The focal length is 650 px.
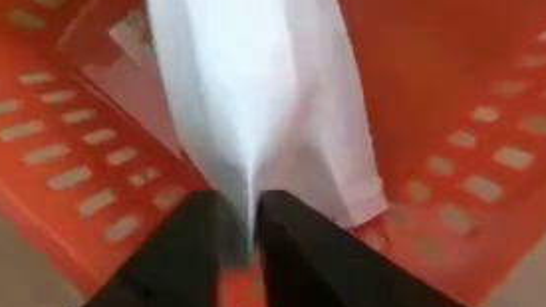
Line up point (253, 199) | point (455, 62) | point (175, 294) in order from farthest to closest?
1. point (455, 62)
2. point (253, 199)
3. point (175, 294)

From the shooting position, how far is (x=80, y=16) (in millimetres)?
156

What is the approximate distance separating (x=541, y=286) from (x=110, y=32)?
0.115 meters

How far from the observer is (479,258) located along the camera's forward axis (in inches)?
4.11

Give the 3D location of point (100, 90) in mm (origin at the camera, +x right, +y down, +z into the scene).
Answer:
(-43, -16, 157)

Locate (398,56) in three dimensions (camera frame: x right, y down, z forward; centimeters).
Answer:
(2.8, -2.3, 15.3)

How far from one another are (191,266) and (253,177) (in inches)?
1.29

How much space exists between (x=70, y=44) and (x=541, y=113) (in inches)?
4.21

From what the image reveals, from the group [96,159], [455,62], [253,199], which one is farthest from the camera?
[455,62]

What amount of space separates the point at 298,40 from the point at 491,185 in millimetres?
41

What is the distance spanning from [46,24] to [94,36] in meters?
0.012

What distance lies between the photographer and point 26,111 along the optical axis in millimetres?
128

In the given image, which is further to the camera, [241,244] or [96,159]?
[96,159]

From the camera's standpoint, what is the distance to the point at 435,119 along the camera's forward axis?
0.153m

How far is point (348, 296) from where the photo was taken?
7.2 centimetres

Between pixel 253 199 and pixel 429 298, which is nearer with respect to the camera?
pixel 429 298

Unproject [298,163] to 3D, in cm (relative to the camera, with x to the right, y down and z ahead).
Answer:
(0.5, 0.2, 12.9)

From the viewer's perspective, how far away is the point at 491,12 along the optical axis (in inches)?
5.95

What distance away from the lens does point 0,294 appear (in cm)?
16.5

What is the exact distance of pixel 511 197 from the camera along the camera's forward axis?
106 millimetres

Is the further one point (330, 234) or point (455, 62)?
point (455, 62)

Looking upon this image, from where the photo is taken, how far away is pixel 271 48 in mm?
114
